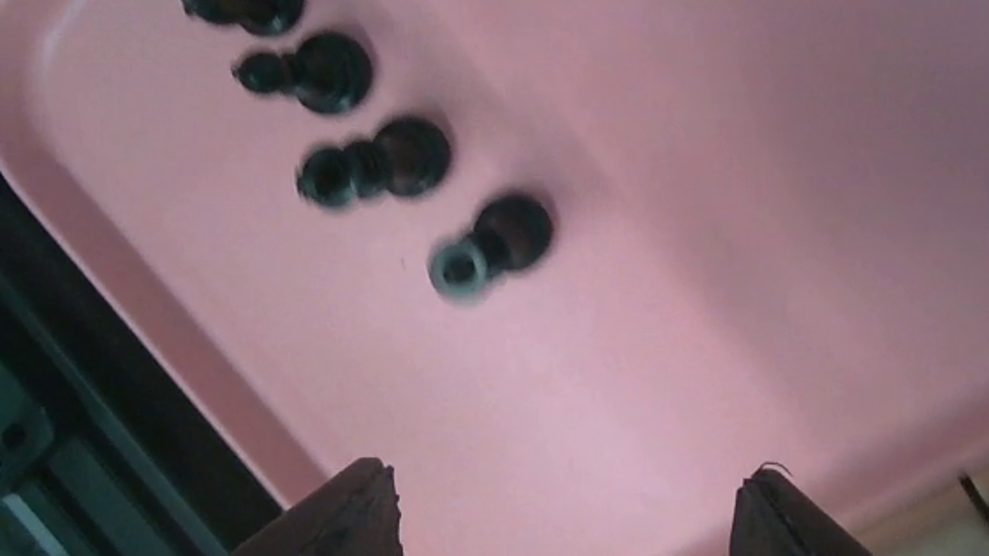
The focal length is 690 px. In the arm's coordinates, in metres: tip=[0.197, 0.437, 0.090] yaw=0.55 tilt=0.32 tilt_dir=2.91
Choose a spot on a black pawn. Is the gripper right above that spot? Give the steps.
Black pawn: at (329, 74)
Going straight down, the gripper lands at: (641, 339)
Gap right in the image ≈ -0.069 m
Gap up in the image ≈ 0.060 m
Image right, in the arm's axes = (cos(yaw), sin(yaw)) = (cos(0.55), sin(0.55)) = (0.853, 0.523)
Image up, in the arm's axes = (-sin(yaw), cos(yaw)) = (-0.523, 0.853)
Move = gap right × image right + gap up × image up = -0.069 × (0.853, 0.523) + 0.060 × (-0.523, 0.853) = (-0.090, 0.015) m
New position = tip + move = (0.197, 0.437) + (-0.090, 0.015) = (0.107, 0.452) m
Length of the move = √((-0.090)² + 0.015²) = 0.091 m
Lined up (within 0.02 m)? 0.091 ≥ 0.02, so no
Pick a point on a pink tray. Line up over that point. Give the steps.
Pink tray: at (803, 80)
Going straight down, the gripper lands at: (641, 339)
Gap right in the image ≈ 0.032 m
Gap up in the image ≈ 0.059 m
Image right, in the arm's axes = (cos(yaw), sin(yaw)) = (cos(0.55), sin(0.55)) = (0.853, 0.523)
Image up, in the arm's axes = (-sin(yaw), cos(yaw)) = (-0.523, 0.853)
Move = gap right × image right + gap up × image up = 0.032 × (0.853, 0.523) + 0.059 × (-0.523, 0.853) = (-0.004, 0.067) m
New position = tip + move = (0.197, 0.437) + (-0.004, 0.067) = (0.193, 0.504) m
Length of the move = √((-0.004)² + 0.067²) = 0.067 m
Lined up before the move (within 0.02 m)? 0.067 ≥ 0.02, so no
